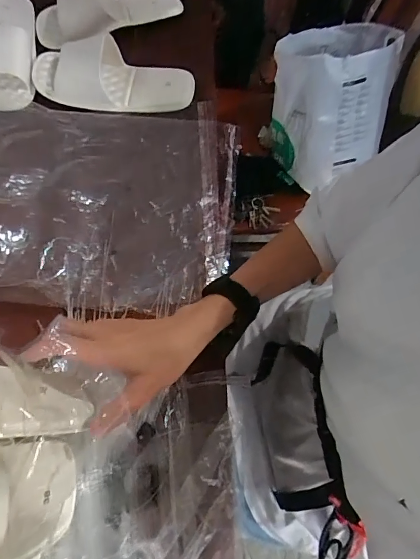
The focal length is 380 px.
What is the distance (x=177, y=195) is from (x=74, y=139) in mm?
168

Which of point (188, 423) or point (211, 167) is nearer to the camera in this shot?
point (188, 423)

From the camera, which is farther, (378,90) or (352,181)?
(378,90)

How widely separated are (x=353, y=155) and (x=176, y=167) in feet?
1.613

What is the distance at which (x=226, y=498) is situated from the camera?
379mm

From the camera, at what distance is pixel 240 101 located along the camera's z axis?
1.057 m

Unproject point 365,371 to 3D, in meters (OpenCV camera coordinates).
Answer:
(0.134, 0.079, 0.330)

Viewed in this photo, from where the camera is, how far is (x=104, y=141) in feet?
1.756

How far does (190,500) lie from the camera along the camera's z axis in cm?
37.0

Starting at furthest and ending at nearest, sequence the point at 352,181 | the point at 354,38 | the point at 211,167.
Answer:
the point at 354,38
the point at 211,167
the point at 352,181

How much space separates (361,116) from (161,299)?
61.2 cm

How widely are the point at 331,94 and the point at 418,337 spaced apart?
591mm

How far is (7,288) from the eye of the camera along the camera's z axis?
0.427 metres

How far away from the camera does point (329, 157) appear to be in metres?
0.825

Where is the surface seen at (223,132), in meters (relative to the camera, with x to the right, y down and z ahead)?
(0.019, -0.205, 0.536)

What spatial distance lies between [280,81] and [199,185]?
1.361ft

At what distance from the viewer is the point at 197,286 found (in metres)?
0.451

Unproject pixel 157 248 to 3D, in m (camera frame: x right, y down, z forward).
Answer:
(-0.064, -0.038, 0.471)

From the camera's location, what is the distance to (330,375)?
0.405 m

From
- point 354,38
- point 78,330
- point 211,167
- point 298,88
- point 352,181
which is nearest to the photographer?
point 78,330

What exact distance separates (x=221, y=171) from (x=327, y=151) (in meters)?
0.392

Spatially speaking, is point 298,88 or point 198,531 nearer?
point 198,531

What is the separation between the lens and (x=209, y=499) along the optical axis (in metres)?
0.370
